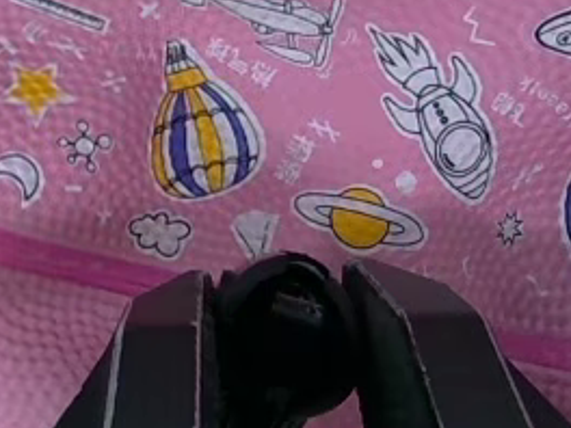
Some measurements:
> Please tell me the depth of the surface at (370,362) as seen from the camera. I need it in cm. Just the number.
9
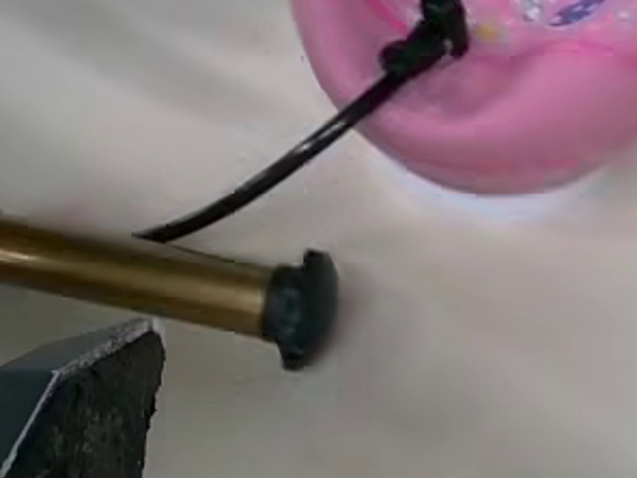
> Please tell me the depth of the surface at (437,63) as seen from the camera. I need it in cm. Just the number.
32
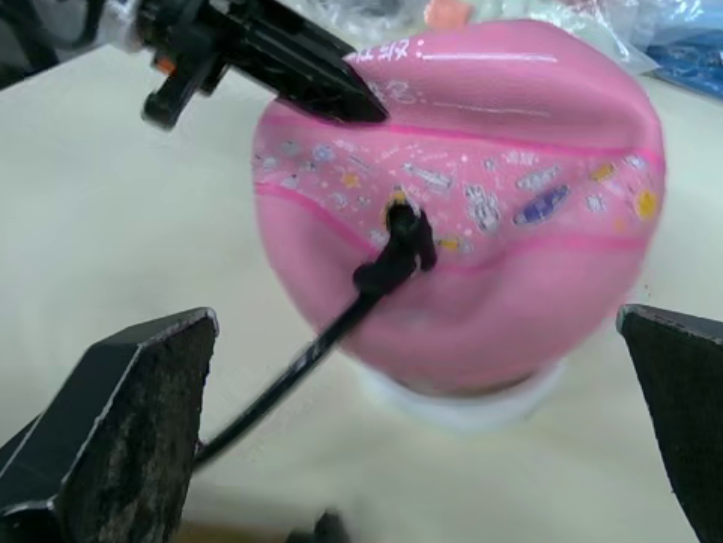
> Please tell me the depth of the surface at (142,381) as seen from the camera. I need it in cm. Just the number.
7
